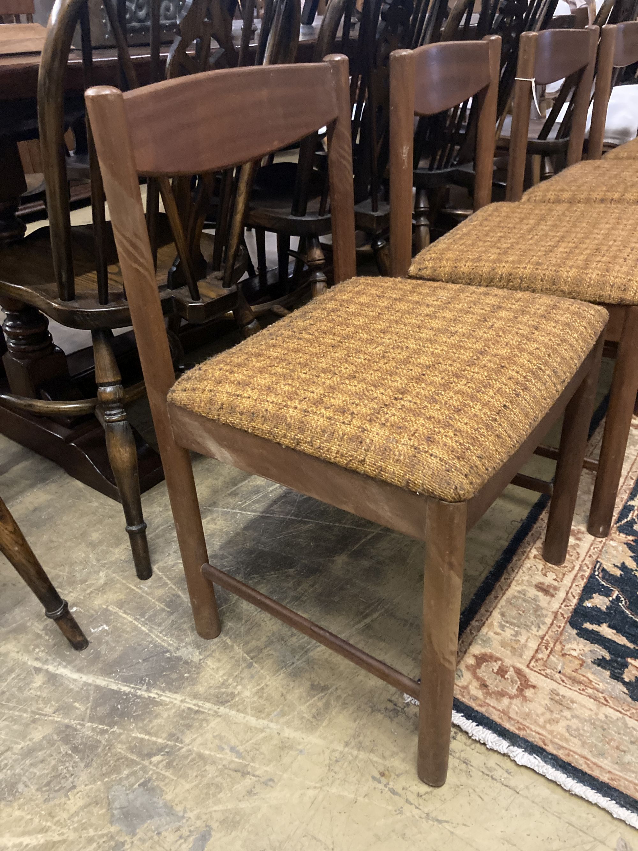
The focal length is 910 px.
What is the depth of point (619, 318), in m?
1.397
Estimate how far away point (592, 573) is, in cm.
154.7
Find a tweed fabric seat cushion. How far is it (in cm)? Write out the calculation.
Pixel: (400, 379)
Endpoints: (168, 400), (580, 362)
Size in the image = sqrt((580 - 168)^2 + (400 - 362)^2) = 414 px
Real size ≈ 52.0 cm
Distance = focal length * real size / size in the image = 910 * 52.0 / 414 = 114.3 cm
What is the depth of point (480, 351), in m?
1.174
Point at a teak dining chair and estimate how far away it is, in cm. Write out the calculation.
Pixel: (346, 368)
Endpoints: (157, 87), (443, 781)
Size in the image = sqrt((443 - 157)^2 + (781 - 87)^2) = 751 px
Real size ≈ 95.5 cm
Distance = focal length * real size / size in the image = 910 * 95.5 / 751 = 115.7 cm
